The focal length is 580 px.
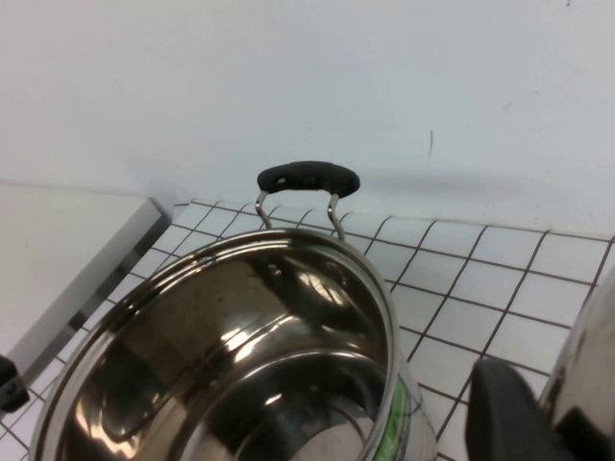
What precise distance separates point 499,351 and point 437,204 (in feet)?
0.49

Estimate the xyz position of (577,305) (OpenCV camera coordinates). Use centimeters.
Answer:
(19.2, 4.7, 40.3)

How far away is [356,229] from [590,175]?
196mm

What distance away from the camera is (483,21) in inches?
13.81

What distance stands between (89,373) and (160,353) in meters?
0.05

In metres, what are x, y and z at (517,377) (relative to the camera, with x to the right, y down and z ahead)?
(0.037, 0.024, 0.100)

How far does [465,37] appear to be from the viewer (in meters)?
0.37

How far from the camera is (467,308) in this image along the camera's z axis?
43.3 centimetres

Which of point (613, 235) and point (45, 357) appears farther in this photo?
point (45, 357)

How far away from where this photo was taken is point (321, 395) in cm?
41.1

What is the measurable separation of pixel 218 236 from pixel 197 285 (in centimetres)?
21.3

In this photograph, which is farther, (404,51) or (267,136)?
(267,136)

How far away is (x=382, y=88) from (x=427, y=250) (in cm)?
13.8

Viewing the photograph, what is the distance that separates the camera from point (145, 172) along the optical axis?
28.24 inches

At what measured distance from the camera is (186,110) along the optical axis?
0.58 m

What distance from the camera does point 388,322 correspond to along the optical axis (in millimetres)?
293

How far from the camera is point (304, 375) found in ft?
1.37

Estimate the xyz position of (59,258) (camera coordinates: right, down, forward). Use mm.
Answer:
(-287, 25, 695)

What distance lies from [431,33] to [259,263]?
0.19 metres

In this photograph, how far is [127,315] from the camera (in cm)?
37.5
